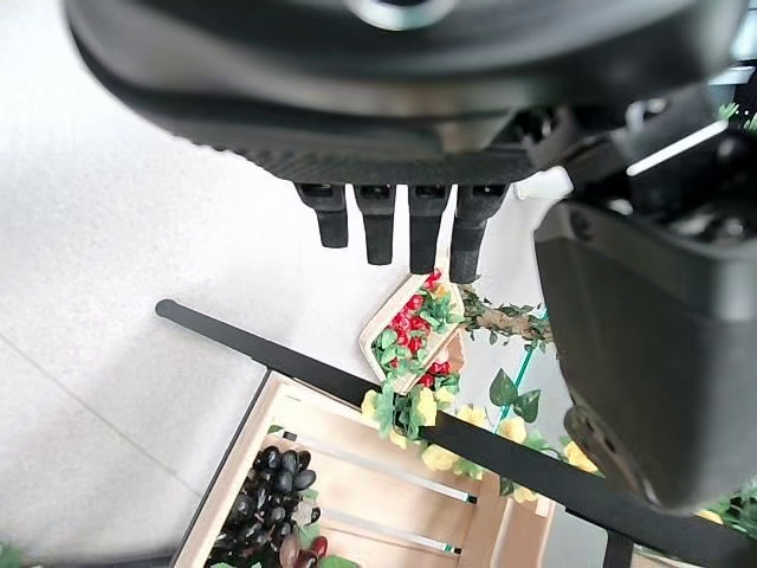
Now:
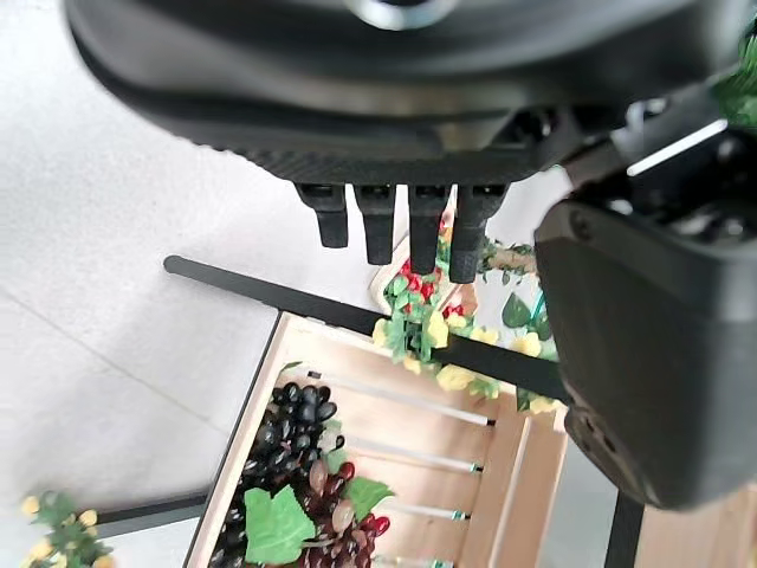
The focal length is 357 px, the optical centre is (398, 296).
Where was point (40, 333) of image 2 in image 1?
[19, 370]
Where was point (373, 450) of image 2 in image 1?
[348, 525]
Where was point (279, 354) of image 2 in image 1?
[266, 420]
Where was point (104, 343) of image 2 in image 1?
[81, 385]
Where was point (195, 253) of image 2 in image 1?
[189, 299]
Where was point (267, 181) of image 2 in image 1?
[270, 233]
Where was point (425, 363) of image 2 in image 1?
[411, 440]
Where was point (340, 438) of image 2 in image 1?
[315, 511]
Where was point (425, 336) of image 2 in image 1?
[414, 413]
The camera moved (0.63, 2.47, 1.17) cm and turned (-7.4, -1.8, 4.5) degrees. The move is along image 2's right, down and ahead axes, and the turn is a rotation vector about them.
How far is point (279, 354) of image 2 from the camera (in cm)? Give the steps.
Match in image 1: (266, 420)
Lens distortion: small
With the camera's turn undone = (266, 420) rotated by (7.4, 1.8, -4.5) degrees = (291, 378)
Disparity in y = 378 - 354 = 24 px
Pixels from centre = 378 - 296 = 82 px
Depth = (focal length * move down - pixels from centre * move ahead) / disparity = (357 * 2.47 - 82 * 1.17) / 24 = (881.79 - 95.94) / 24 = 785.85 / 24 = 32.7 cm
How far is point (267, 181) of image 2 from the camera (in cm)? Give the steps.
Match in image 1: (270, 233)
Lens distortion: small
With the camera's turn undone = (270, 233) rotated by (7.4, 1.8, -4.5) degrees = (272, 195)
Disparity in y = 195 - 181 = 14 px
Pixels from centre = 195 - 296 = -101 px
Depth = (focal length * move down - pixels from centre * move ahead) / disparity = (357 * 2.47 - (-101) * 1.17) / 14 = (881.79 - (-118.17)) / 14 = 999.96 / 14 = 71.4 cm
